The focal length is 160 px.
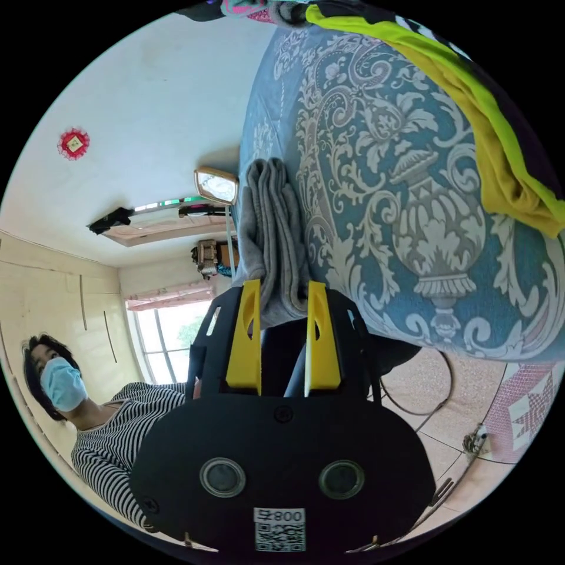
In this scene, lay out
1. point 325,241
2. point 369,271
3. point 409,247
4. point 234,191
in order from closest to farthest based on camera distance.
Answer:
point 409,247, point 369,271, point 325,241, point 234,191

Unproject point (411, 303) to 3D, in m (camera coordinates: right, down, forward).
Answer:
(0.111, 0.015, 0.119)

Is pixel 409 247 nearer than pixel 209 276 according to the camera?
Yes

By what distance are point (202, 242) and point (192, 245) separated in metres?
0.34

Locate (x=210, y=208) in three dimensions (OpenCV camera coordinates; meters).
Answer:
(-0.857, -0.913, 1.666)

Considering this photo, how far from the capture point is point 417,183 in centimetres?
9.4

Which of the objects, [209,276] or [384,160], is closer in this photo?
[384,160]

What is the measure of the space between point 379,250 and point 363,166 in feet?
0.33

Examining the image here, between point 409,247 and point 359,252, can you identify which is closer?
point 409,247

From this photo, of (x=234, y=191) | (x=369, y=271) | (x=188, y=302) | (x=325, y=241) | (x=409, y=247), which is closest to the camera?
(x=409, y=247)

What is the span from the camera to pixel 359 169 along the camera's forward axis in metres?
0.15

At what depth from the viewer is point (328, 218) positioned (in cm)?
22.7

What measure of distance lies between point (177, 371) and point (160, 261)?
3.00 meters

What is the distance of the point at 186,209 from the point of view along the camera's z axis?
157.8 cm

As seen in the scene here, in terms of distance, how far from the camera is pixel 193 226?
2509 mm

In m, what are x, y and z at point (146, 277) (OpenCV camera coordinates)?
(-3.405, -0.241, 3.203)

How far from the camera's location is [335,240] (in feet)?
0.72

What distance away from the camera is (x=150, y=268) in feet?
10.61

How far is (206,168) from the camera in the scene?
3.490 ft

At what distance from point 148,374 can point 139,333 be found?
4.032ft

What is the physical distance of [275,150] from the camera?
1.309 ft

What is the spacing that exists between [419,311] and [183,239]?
11.193 ft

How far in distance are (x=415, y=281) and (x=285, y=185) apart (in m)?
0.31
